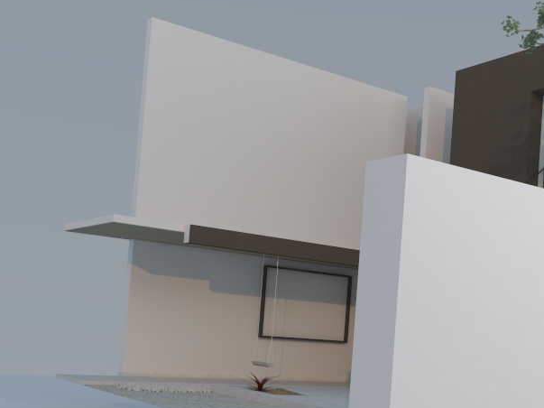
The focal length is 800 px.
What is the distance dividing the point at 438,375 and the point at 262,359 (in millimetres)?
8241

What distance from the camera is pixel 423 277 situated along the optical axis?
236 inches

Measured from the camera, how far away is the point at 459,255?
622cm

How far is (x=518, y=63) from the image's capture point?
43.9ft

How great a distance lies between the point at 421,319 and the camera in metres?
5.95

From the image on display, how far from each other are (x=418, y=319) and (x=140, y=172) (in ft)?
26.1

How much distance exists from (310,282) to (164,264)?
2940 mm

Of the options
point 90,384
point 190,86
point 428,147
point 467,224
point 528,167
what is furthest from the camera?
point 428,147

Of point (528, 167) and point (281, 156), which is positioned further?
point (281, 156)

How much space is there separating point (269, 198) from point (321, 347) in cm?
296

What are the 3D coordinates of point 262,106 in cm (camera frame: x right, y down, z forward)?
(-15, -172, 1447)

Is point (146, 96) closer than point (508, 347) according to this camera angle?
No

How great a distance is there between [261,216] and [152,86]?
287 centimetres

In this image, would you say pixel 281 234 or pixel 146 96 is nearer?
pixel 146 96

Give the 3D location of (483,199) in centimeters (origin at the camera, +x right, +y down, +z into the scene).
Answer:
(171, -4, 641)

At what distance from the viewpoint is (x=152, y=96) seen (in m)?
13.3

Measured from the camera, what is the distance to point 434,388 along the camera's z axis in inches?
235

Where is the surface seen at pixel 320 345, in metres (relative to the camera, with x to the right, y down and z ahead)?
(0.91, 2.63, 14.69)

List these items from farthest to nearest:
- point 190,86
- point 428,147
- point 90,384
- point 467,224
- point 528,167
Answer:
point 428,147, point 190,86, point 528,167, point 90,384, point 467,224

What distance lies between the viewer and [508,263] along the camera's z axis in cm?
652

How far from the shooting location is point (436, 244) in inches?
240

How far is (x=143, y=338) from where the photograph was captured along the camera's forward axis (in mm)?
12826

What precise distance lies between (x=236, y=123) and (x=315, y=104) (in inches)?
69.5
